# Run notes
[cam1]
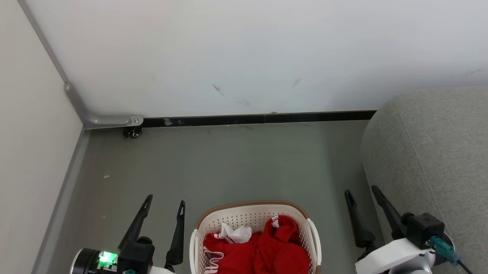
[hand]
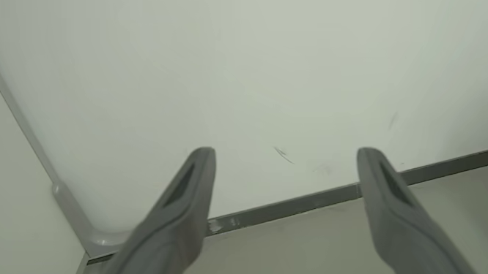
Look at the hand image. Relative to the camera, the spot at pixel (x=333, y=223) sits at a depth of 32.5 in.
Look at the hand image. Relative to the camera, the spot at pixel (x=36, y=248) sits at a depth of 28.1 in.
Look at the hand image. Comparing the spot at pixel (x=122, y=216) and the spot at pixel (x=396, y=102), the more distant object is the spot at pixel (x=122, y=216).
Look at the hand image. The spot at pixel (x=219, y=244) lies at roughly 34.5 in from the camera.
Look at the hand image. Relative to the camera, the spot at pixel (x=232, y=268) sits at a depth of 31.6 in.
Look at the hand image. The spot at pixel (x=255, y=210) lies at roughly 34.9 in from the camera.
